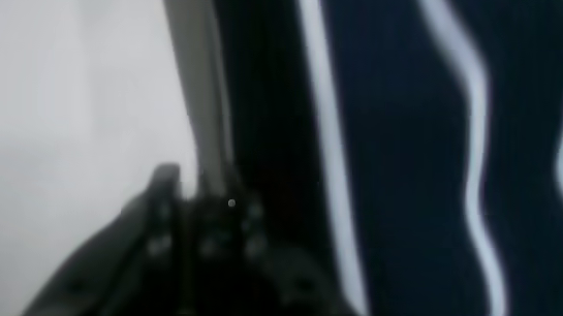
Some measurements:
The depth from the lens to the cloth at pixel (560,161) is 16.1 cm.
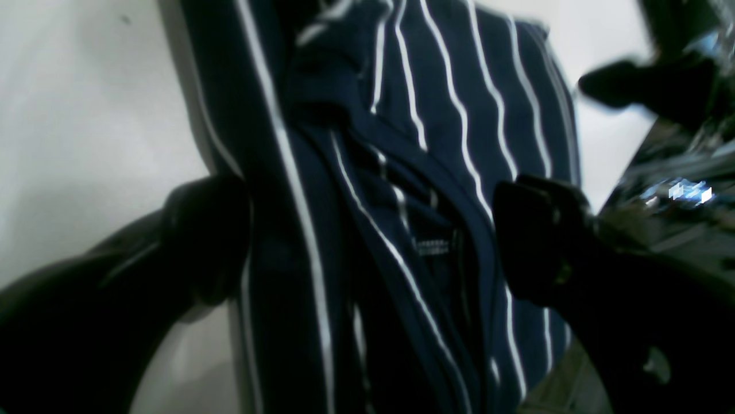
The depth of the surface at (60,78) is 9.6 cm.
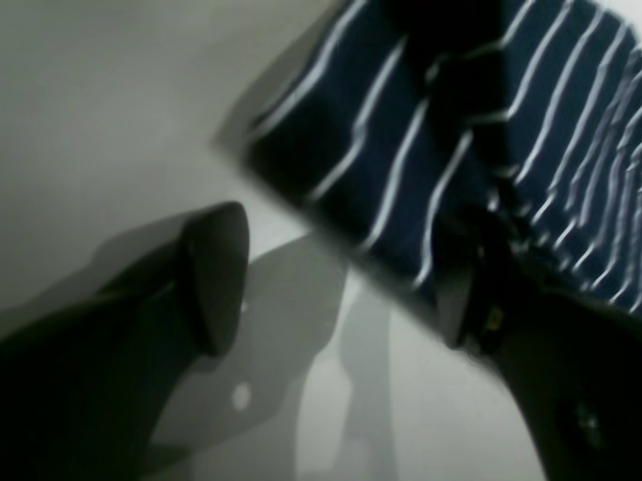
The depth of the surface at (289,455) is 10.9 cm.
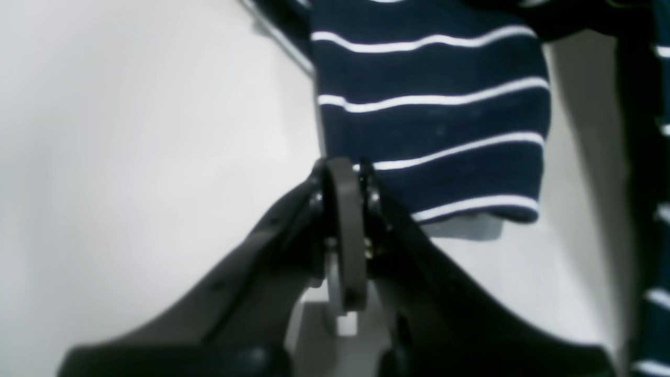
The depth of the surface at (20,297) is 13.7 cm.
